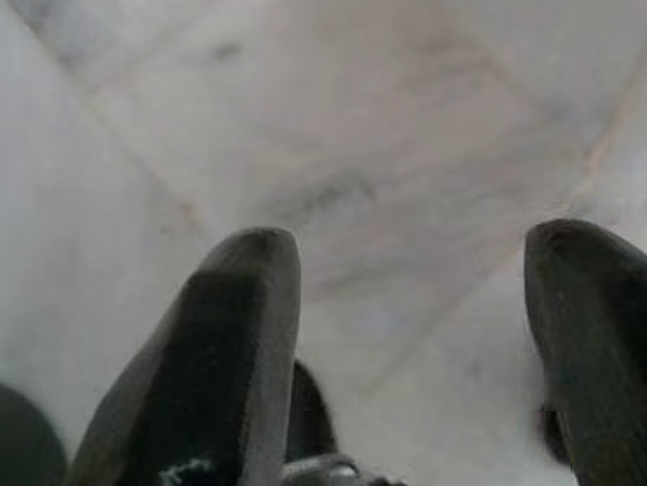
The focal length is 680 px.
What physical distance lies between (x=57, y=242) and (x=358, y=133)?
0.300 m

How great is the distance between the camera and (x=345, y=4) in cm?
64.5

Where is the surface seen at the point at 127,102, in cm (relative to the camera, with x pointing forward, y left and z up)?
(64.7, 18.8, 13.6)

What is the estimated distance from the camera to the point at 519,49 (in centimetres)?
63.5

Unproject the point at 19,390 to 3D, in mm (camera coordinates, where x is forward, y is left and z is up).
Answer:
(642, 278, -134)

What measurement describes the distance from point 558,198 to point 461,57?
0.542 ft

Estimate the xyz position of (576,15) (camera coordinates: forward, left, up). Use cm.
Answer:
(63.7, -25.0, 22.5)

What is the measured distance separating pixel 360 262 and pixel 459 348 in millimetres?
122

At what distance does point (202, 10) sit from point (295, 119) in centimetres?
14.3

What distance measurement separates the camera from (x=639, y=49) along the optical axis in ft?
2.082

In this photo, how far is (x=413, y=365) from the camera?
24.63 inches

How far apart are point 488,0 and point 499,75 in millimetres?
77

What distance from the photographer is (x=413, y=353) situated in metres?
0.626

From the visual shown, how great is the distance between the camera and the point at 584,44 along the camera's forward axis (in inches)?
24.98

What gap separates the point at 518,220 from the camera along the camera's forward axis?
62.8 cm

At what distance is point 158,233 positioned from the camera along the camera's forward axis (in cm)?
64.0

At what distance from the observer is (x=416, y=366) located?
626 mm

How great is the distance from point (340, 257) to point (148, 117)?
0.743 feet
